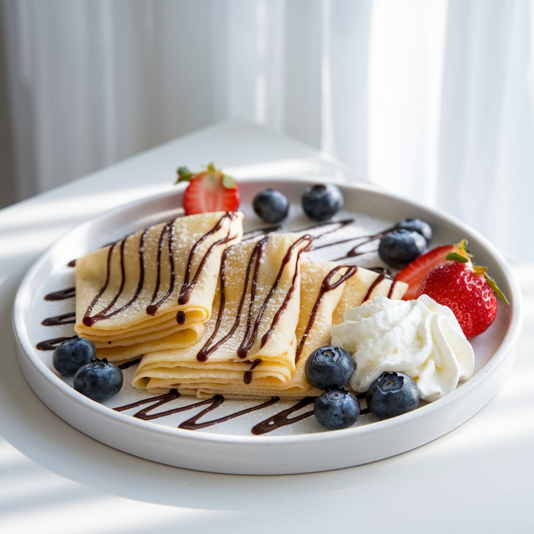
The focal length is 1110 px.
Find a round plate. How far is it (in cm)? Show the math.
Pixel: (238, 432)
Edges: (21, 354), (514, 350)
Span in pixels = sqrt((514 - 21)^2 + (354 - 350)^2) = 493 px
True span ≈ 22.4 cm
Depth = focal length * true span / span in pixels = 1110 * 22.4 / 493 = 50.4 cm
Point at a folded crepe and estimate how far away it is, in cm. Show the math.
Pixel: (275, 326)
Edges: (149, 390), (354, 266)
Span in pixels = sqrt((354 - 149)^2 + (390 - 266)^2) = 240 px
True span ≈ 11.6 cm
Depth = focal length * true span / span in pixels = 1110 * 11.6 / 240 = 53.6 cm
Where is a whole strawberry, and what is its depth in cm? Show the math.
Pixel: (463, 292)
Edges: (436, 266), (492, 320)
Span in pixels = sqrt((492 - 436)^2 + (320 - 266)^2) = 78 px
True span ≈ 3.9 cm
Depth = focal length * true span / span in pixels = 1110 * 3.9 / 78 = 55.5 cm
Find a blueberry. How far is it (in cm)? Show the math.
Pixel: (392, 395)
Edges: (367, 402), (416, 387)
Span in pixels = sqrt((416 - 367)^2 + (402 - 387)^2) = 51 px
True span ≈ 2.3 cm
Depth = focal length * true span / span in pixels = 1110 * 2.3 / 51 = 50.1 cm
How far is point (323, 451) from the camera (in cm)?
47.0
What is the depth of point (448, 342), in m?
0.515
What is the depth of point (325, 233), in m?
0.650
